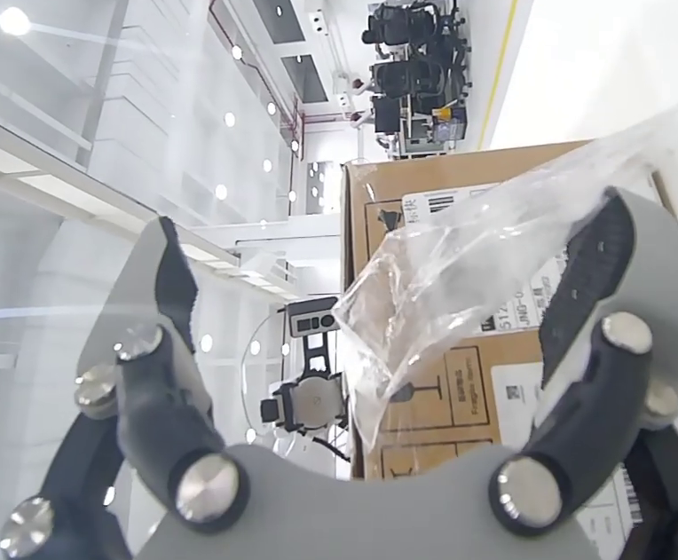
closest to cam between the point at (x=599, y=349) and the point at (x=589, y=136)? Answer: The point at (x=599, y=349)
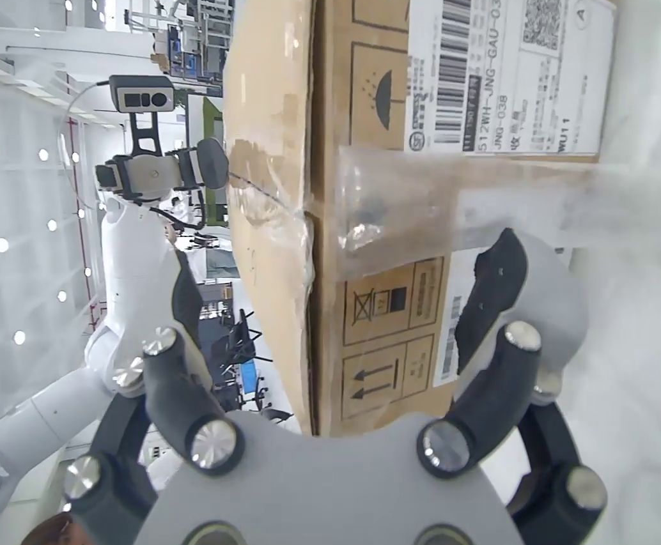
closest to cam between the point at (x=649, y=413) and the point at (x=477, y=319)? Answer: The point at (x=477, y=319)
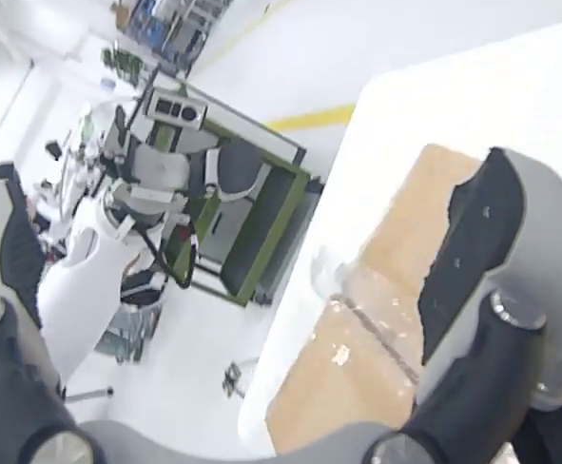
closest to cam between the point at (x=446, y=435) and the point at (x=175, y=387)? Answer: The point at (x=446, y=435)
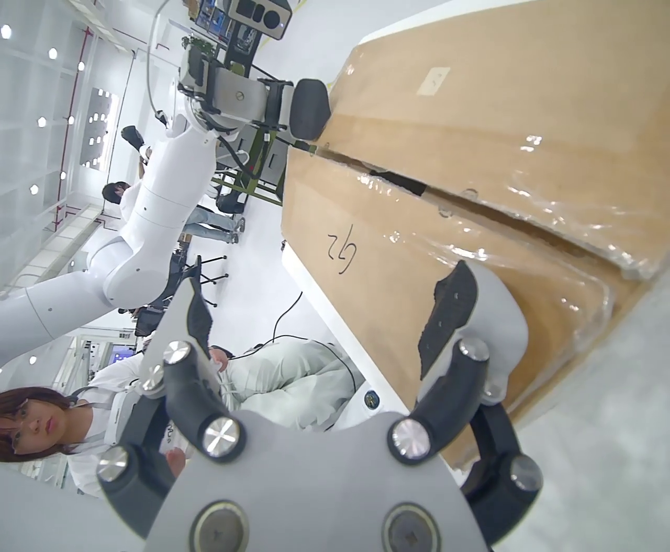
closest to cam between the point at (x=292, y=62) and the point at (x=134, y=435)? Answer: The point at (x=134, y=435)
